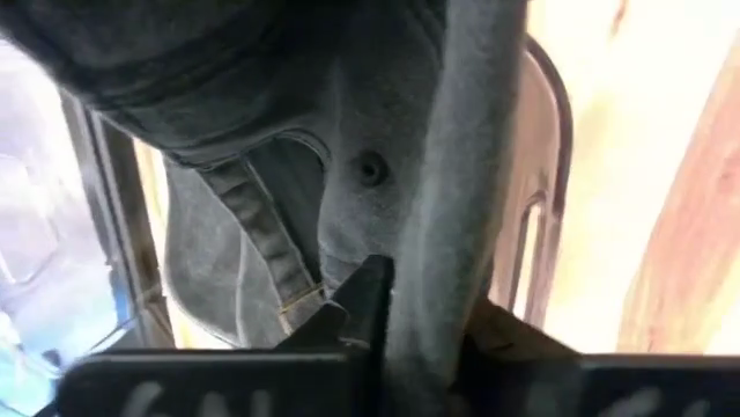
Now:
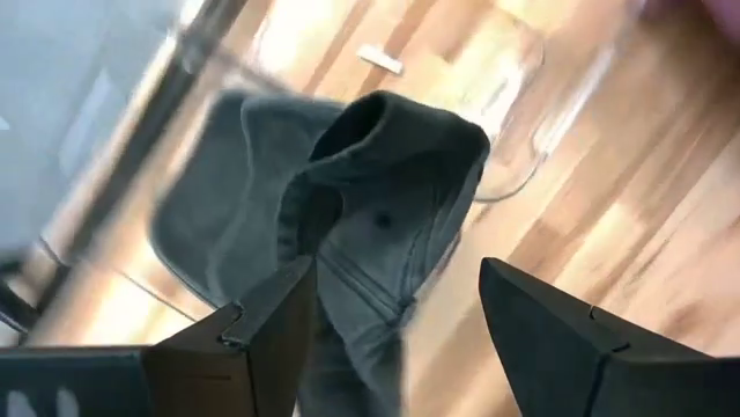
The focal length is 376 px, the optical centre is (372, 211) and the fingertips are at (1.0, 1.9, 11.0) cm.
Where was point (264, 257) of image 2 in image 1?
[269, 288]
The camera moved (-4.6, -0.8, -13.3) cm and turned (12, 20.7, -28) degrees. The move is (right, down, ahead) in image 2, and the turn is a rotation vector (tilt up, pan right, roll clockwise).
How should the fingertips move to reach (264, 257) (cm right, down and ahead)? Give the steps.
Same point in image 1: (269, 288)
Lens distortion: small
Corrected for the turn = (269, 288) rotated by (-12, -20.7, 28) degrees = (36, 284)
Parallax in x = 36 - 264 = -228 px
Pixels from centre = 36 - 372 = -336 px
Depth = (focal length * move right - pixels from centre * move ahead) / parallax = (376 * (-4.6) - (-336) * (-13.3)) / (-228) = (-1729.6 - 4468.8) / (-228) = -6198.4 / (-228) = 27.2 cm
Right of the camera = (x - centre x) * depth / focal length = (264 - 372) * 27.2 / 376 = -7.8 cm
Down from the camera = (y - centre y) * depth / focal length = (257 - 211) * 27.2 / 376 = 3.3 cm
Offset = (right, down, depth) - fingertips = (-7.8, 3.3, 27.2) - (1.0, 1.9, 11.0) = (-8.8, 1.4, 16.2) cm
Would closing now pinch that exact spot? no
